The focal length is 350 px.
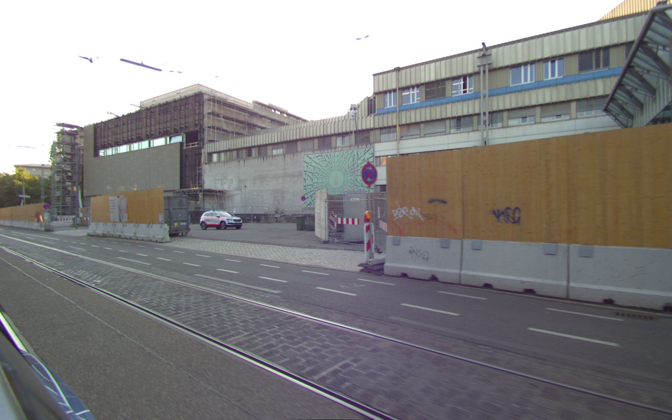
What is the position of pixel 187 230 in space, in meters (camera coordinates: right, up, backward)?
(-9.73, -1.44, -23.74)

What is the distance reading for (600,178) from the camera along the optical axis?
20.5ft

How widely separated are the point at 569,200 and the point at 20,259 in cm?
1665

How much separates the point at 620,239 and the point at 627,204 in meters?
0.60

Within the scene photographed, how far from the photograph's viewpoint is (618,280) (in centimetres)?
601

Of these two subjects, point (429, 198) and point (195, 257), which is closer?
point (429, 198)

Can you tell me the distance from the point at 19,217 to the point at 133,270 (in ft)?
179

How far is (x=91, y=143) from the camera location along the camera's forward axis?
70.1 m

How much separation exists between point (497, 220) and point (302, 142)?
121 ft

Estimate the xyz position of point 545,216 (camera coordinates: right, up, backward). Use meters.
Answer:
(4.20, -0.14, -6.84)

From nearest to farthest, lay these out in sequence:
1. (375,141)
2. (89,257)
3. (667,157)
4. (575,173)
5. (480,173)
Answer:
(667,157), (575,173), (480,173), (89,257), (375,141)

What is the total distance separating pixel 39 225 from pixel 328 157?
33566 millimetres

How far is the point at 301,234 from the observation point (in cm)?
2196

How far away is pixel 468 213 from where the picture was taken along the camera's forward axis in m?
7.80

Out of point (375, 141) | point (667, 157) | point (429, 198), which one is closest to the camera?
point (667, 157)

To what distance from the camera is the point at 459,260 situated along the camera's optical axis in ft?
25.8

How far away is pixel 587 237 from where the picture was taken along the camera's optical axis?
6.39 m

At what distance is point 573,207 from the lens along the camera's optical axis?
21.4 feet

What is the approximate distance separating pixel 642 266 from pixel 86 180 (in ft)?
279

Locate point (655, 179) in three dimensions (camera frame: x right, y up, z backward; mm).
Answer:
(5348, 479, -5748)

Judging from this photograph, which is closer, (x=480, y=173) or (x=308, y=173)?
(x=480, y=173)

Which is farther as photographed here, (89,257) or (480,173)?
(89,257)

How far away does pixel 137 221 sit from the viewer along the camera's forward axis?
21998mm
